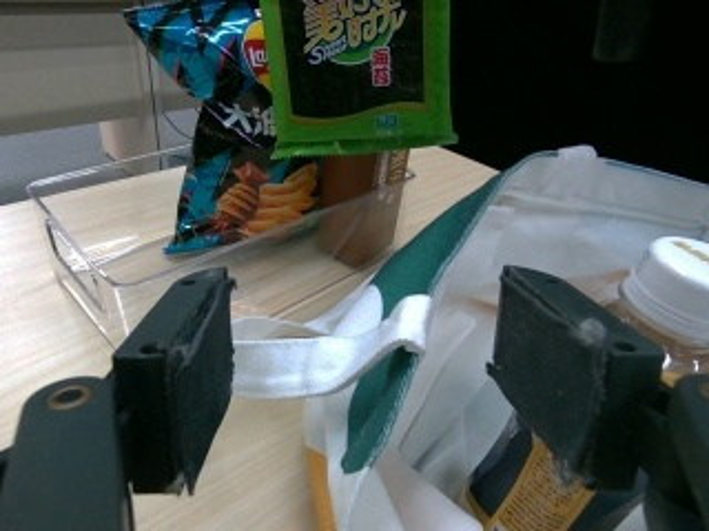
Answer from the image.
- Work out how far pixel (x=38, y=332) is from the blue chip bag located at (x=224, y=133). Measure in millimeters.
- 189 mm
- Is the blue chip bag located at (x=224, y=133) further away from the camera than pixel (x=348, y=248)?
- no
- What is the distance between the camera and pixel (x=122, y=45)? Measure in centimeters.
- 144.8 cm
